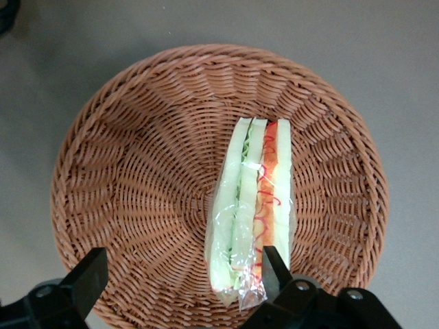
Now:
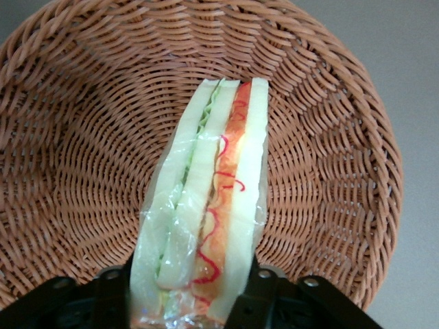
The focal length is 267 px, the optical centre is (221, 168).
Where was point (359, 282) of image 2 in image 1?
[354, 277]
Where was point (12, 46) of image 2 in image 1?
[105, 93]
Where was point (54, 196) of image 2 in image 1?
[113, 202]
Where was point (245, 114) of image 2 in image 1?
[275, 147]
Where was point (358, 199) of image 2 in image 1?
[355, 212]
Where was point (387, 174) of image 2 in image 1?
[376, 195]
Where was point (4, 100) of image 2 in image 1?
[93, 131]
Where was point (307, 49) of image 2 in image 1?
[320, 101]
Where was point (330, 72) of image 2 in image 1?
[336, 119]
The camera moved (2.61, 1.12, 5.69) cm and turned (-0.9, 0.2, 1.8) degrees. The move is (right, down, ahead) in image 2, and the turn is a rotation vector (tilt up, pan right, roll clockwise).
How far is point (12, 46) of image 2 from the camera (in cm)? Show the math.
Match in image 1: (105, 93)
Lens distortion: small
Corrected for the turn = (105, 93) rotated by (0.9, -0.2, -1.8) degrees = (101, 92)
Shift in x = 101 - 12 = 89 px
Pixels from centre = 101 - 221 = -120 px
Depth = (focal length * move right - pixels from centre * move ahead) / shift = (267 * 2.61 - (-120) * 5.69) / 89 = (696.87 - (-682.8)) / 89 = 1379.67 / 89 = 15.5 cm
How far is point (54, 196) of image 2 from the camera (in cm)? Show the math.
Match in image 1: (113, 202)
Lens distortion: small
Corrected for the turn = (113, 202) rotated by (0.9, -0.2, -1.8) degrees = (113, 201)
Shift in x = 113 - 54 = 59 px
Pixels from centre = 113 - 221 = -108 px
Depth = (focal length * move right - pixels from centre * move ahead) / shift = (267 * 2.61 - (-108) * 5.69) / 59 = (696.87 - (-614.52)) / 59 = 1311.39 / 59 = 22.2 cm
